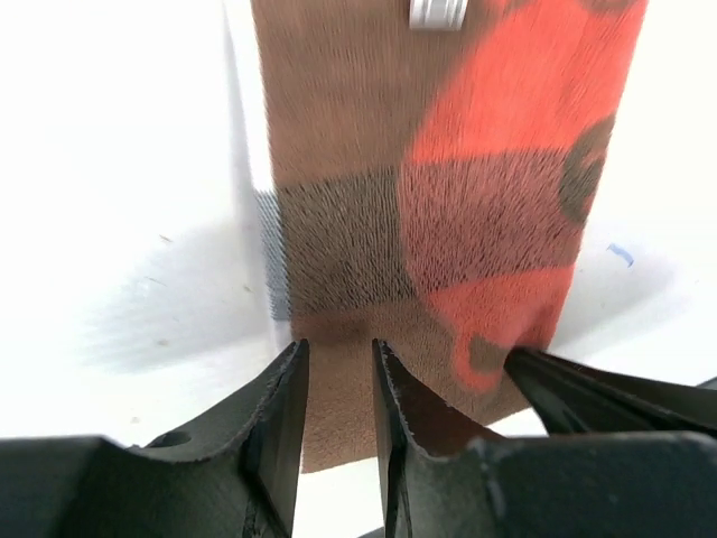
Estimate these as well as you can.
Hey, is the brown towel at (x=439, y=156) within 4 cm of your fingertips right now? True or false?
false
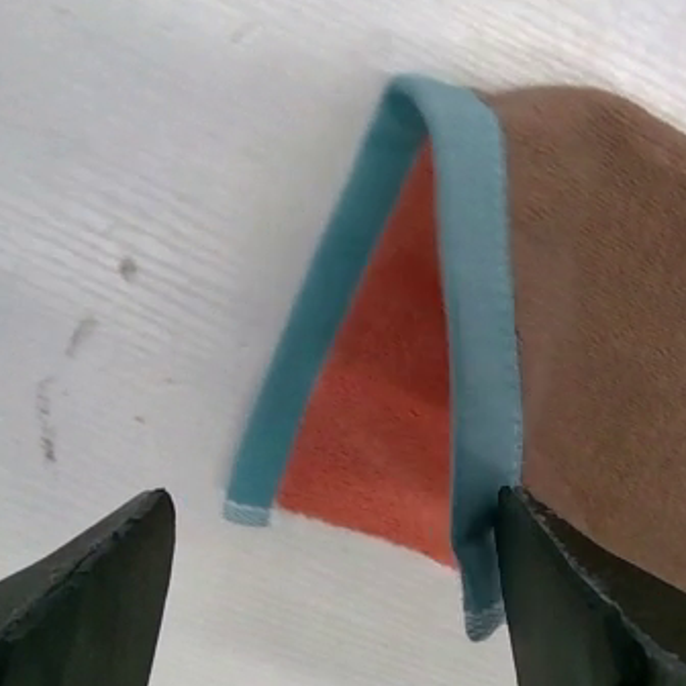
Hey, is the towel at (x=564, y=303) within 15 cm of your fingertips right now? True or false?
true
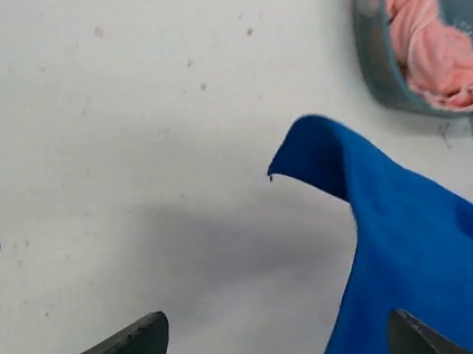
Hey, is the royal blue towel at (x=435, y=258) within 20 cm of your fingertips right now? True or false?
true
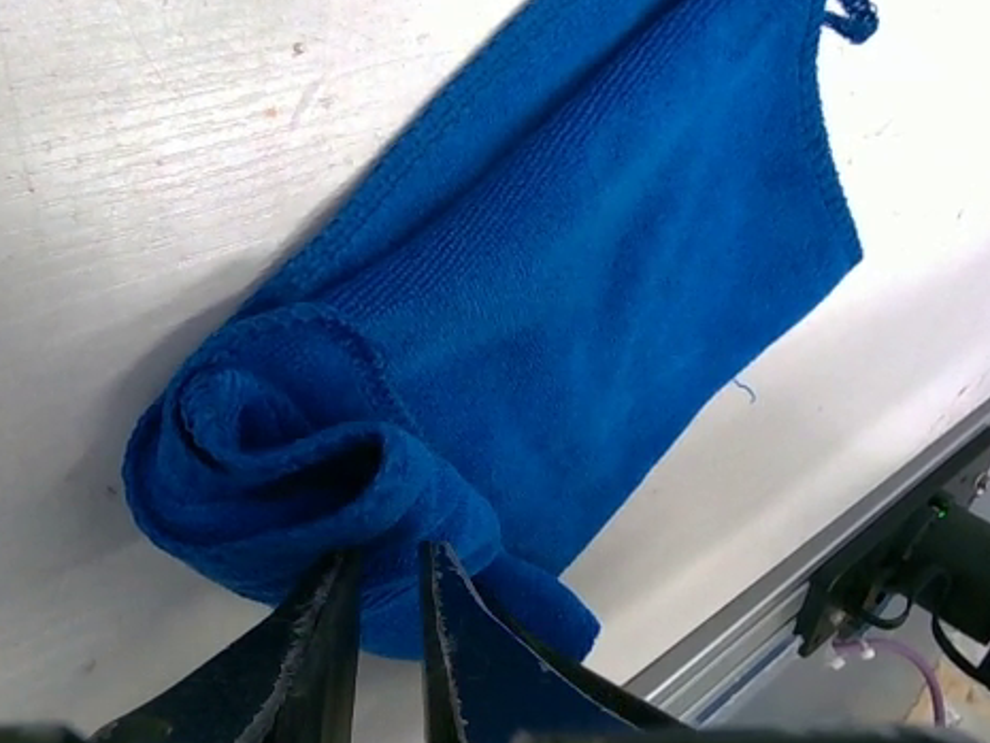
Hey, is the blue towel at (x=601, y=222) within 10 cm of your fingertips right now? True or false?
true
